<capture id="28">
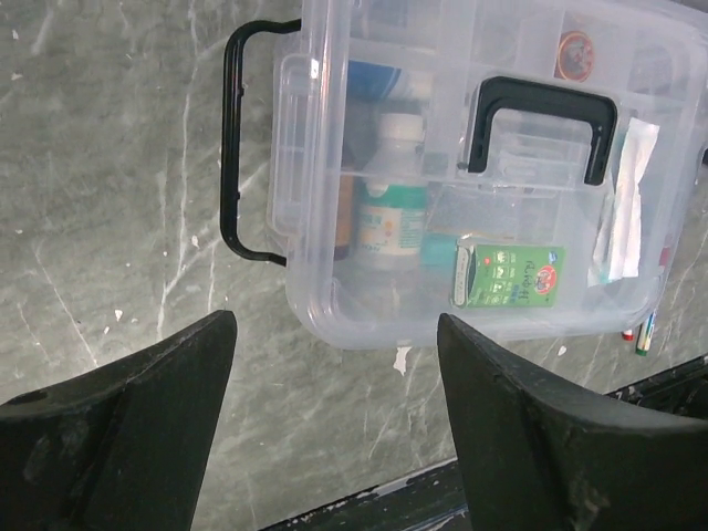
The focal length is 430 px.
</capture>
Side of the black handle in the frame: left.
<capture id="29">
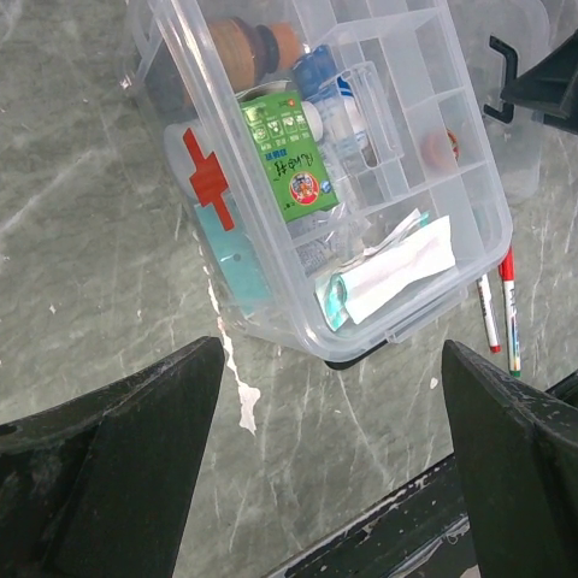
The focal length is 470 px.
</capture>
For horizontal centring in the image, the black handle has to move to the left.
